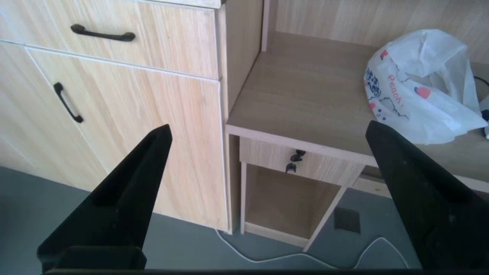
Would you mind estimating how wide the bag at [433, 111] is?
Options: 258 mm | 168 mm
258 mm
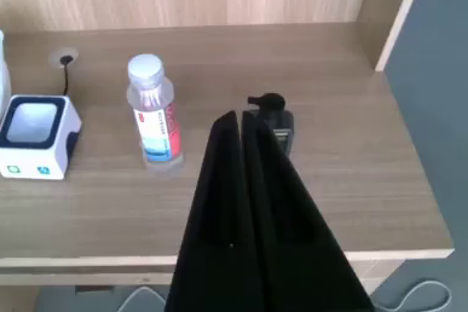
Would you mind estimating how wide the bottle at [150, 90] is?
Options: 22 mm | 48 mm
48 mm
